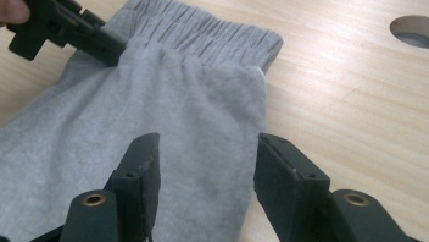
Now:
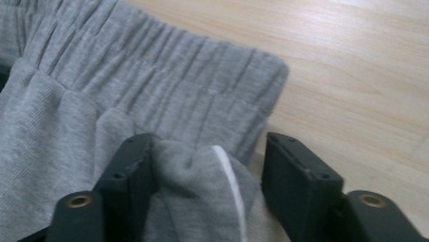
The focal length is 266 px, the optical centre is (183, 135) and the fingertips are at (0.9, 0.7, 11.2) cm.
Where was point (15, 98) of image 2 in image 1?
[137, 54]
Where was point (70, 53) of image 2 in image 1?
[170, 32]
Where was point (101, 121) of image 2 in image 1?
[185, 62]
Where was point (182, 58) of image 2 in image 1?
[228, 33]
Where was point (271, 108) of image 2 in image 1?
[274, 56]
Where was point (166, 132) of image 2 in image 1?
[218, 63]
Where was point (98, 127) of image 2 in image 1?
[183, 65]
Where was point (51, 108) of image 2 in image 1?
[160, 57]
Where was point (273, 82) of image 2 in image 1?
[277, 44]
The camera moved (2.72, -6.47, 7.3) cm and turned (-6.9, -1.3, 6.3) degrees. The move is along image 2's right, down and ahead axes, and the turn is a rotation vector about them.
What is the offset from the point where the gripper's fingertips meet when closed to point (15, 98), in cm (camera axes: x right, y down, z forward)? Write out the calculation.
In image 1: (137, 54)
Lens distortion: small
With the camera's turn undone = (137, 54) rotated by (6.9, 1.3, -6.3) degrees = (131, 24)
Shift in x = 131 - 15 = 116 px
Pixels from centre = 131 - 183 = -52 px
Depth = (focal length · move right - pixels from centre · move ahead) / shift = (266 · 2.72 - (-52) · 7.3) / 116 = (723.52 - (-379.6)) / 116 = 1103.12 / 116 = 9.5 cm
Right of the camera = (x - centre x) · depth / focal length = (15 - 183) · 9.5 / 266 = -6.0 cm
Down from the camera = (y - centre y) · depth / focal length = (98 - 135) · 9.5 / 266 = -1.3 cm
From the fingertips = (right, down, depth) - fingertips = (-6.0, -1.3, 9.5) - (0.9, 0.7, 11.2) = (-6.9, -2.0, -1.7) cm
Between the fingers? no
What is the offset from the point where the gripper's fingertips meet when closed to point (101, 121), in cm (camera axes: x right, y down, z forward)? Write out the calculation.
In image 1: (185, 62)
Lens distortion: small
With the camera's turn undone = (185, 62) rotated by (6.9, 1.3, -6.3) degrees = (181, 26)
Shift in y = 26 - 121 = -95 px
Pixels from centre = 26 - 135 = -109 px
Depth = (focal length · move down - pixels from centre · move ahead) / shift = (266 · (-6.47) - (-109) · 7.3) / (-95) = (-1721.02 - (-795.7)) / (-95) = -925.32 / (-95) = 9.7 cm
Right of the camera = (x - centre x) · depth / focal length = (101 - 183) · 9.7 / 266 = -3.0 cm
Down from the camera = (y - centre y) · depth / focal length = (121 - 135) · 9.7 / 266 = -0.5 cm
From the fingertips = (right, down, depth) - fingertips = (-3.0, -0.5, 9.7) - (0.9, 0.7, 11.2) = (-3.9, -1.2, -1.5) cm
Between the fingers? maybe
